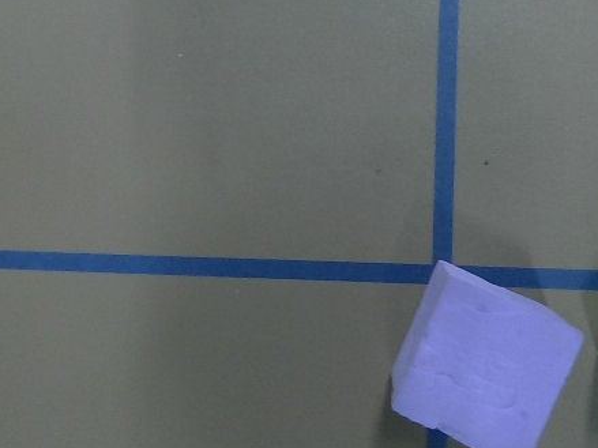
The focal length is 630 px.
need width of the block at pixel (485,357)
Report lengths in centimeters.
About 6.4 cm.

